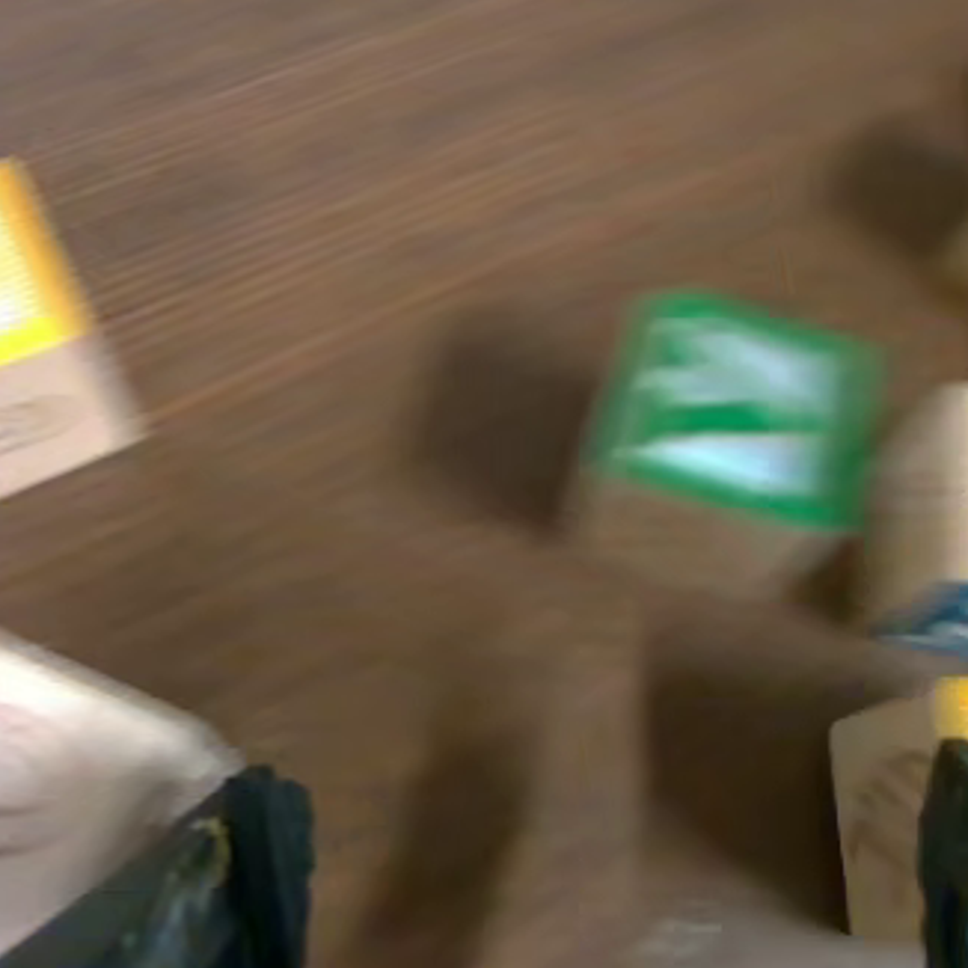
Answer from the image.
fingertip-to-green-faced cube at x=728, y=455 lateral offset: right: 0.8 inches
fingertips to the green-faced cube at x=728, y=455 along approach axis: 1.6 inches
